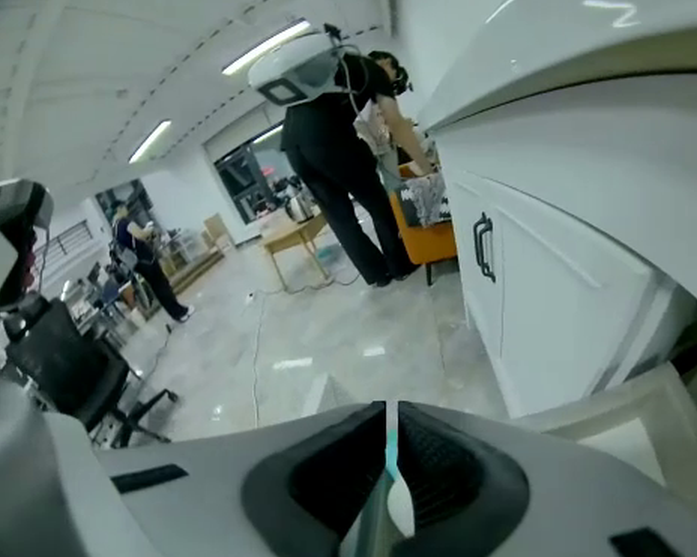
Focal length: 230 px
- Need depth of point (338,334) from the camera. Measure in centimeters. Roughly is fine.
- roughly 120 centimeters
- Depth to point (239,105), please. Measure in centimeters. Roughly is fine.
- roughly 401 centimeters
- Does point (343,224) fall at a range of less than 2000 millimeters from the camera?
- yes
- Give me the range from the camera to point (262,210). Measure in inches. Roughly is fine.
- roughly 208 inches
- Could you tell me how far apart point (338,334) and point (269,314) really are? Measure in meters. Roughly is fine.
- roughly 0.79 meters
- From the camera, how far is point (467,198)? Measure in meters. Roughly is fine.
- roughly 0.41 meters
